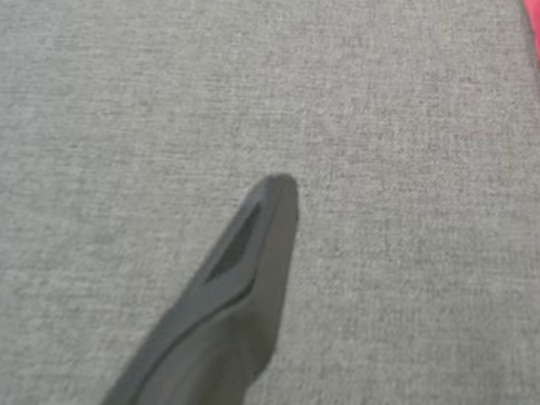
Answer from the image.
1. Range to pixel (526, 202)? Tell me briefly.
14.5cm.
2. How much distance separates the camera from pixel (435, 111)? Tell me briefly.
Roughly 16.2cm from the viewpoint.
3. How far apart, point to point, are pixel (478, 179) and pixel (139, 122)? Tell me briefly.
They're about 8.6cm apart.
4. What depth would a depth sensor at the camera report for pixel (348, 10)? Tell me briefly.
18.6cm or so.
5. which is nearer, pixel (196, 370) or pixel (478, 179)
Tell me briefly.
Going with pixel (196, 370).
6. Tell me the distance between the camera and pixel (170, 10). Tell me briefly.
Roughly 19.1cm from the viewpoint.
